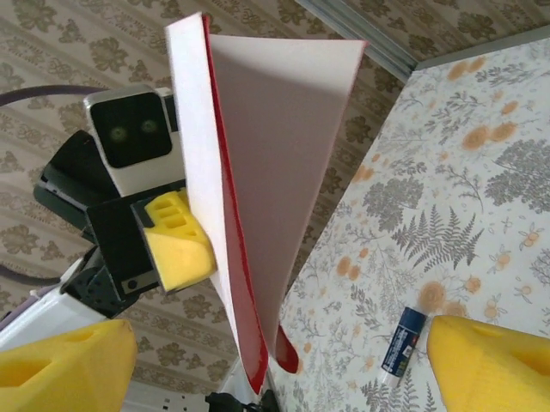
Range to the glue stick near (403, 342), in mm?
about 409 millimetres

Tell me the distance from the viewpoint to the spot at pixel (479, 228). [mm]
about 412 millimetres

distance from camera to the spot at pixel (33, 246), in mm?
about 702 millimetres

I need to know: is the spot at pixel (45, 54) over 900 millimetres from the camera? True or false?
false

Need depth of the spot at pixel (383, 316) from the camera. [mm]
about 486 millimetres

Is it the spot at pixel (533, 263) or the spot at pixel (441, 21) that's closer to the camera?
the spot at pixel (533, 263)

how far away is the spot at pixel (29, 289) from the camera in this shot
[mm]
about 718 millimetres

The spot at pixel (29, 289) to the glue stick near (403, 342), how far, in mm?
about 757 millimetres

